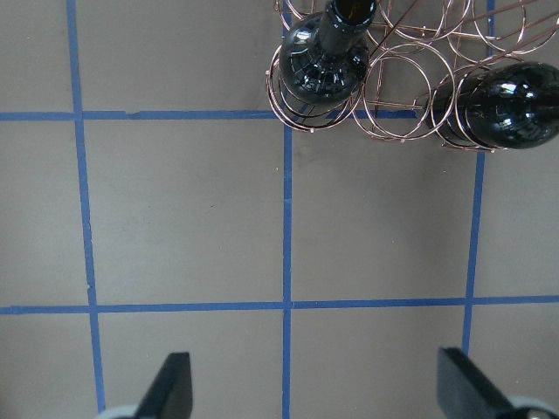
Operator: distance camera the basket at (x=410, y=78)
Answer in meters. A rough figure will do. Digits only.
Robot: 0.48
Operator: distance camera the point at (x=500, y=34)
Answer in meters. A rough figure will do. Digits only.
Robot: 0.47
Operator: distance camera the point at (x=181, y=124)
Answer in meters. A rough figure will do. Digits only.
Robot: 0.48
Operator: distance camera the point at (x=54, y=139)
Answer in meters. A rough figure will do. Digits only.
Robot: 0.47
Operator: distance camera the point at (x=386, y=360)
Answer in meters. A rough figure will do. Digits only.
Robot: 0.54
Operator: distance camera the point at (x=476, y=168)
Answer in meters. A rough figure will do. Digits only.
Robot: 0.50
